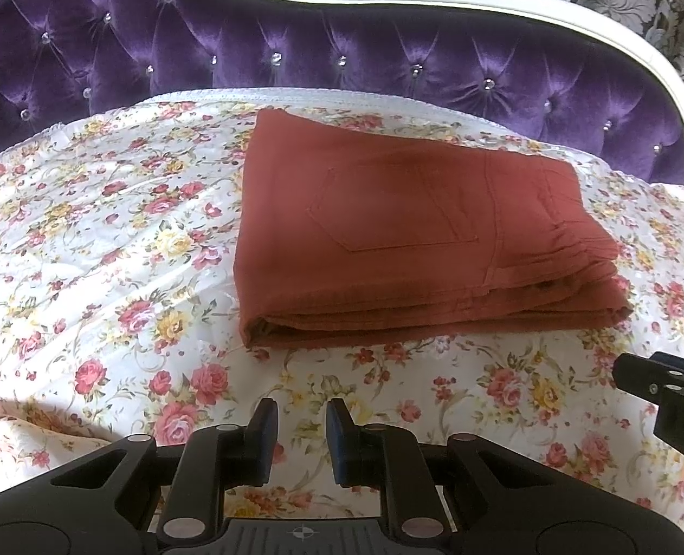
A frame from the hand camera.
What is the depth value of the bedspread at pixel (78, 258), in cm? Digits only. 29.5
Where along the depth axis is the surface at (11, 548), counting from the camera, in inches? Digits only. 1.5
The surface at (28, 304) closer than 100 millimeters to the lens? no
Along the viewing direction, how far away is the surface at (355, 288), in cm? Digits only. 23.8
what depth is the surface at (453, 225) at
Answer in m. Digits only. 0.299
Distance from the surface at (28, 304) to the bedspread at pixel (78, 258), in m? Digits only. 0.061
